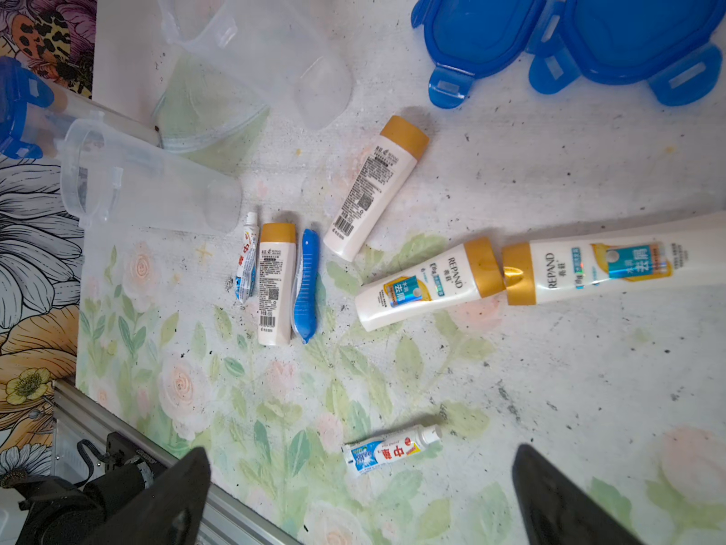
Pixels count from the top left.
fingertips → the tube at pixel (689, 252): 215mm
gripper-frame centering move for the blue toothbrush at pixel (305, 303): left: 57mm; down: 67mm
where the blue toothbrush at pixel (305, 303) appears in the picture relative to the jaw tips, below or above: above
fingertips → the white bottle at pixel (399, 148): 223mm
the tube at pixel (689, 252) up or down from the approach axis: up
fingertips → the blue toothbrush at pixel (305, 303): 224mm
